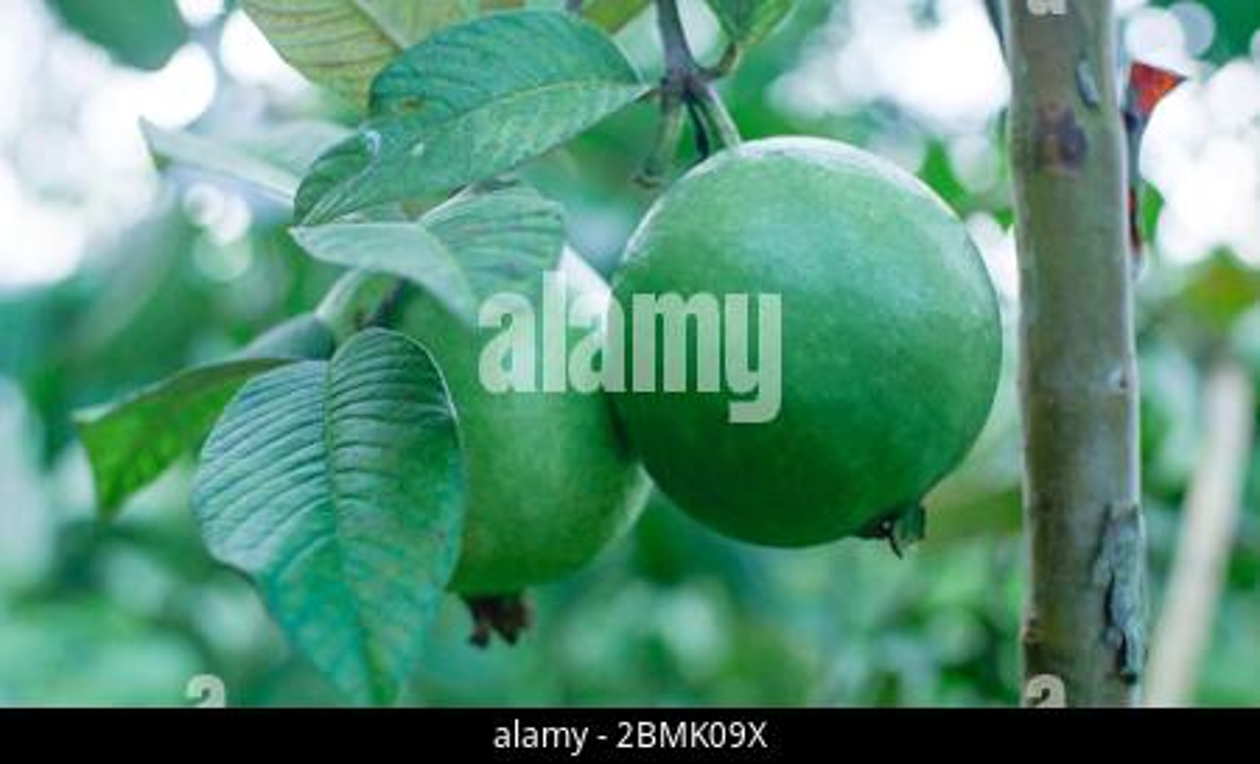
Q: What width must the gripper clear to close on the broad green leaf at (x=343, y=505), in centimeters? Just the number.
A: 4.6
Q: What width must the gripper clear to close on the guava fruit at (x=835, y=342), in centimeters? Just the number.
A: 7.8
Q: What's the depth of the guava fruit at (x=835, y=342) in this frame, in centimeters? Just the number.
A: 48.2
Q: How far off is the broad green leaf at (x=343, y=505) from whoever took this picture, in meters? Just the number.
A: 0.445
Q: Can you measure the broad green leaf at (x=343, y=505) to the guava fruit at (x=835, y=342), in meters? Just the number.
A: 0.101
